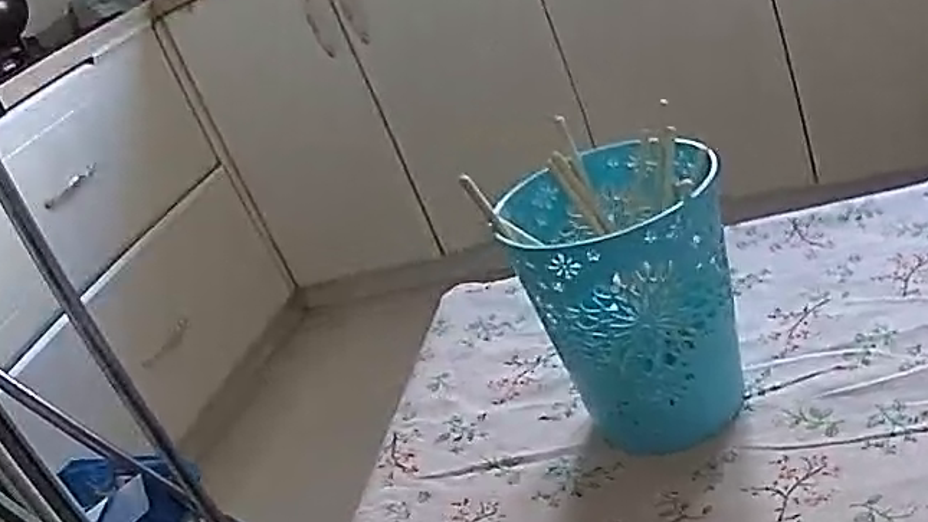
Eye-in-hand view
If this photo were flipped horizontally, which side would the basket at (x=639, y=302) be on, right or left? left
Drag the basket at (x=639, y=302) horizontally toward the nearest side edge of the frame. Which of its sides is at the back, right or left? left
